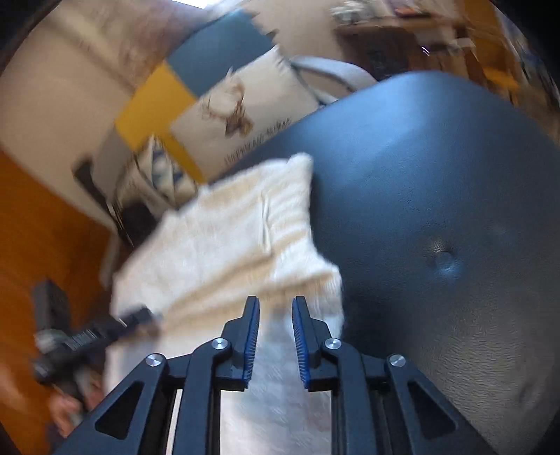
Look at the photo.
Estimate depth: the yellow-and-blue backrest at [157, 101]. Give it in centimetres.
Roughly 63.2 cm.
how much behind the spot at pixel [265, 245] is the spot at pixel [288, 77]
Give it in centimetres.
Roughly 37.1 cm.
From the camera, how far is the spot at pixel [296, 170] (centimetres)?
Roughly 20.2 cm.
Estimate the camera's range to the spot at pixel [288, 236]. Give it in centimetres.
Roughly 17.2 cm.
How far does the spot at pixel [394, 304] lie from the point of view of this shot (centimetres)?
Roughly 12.1 cm.
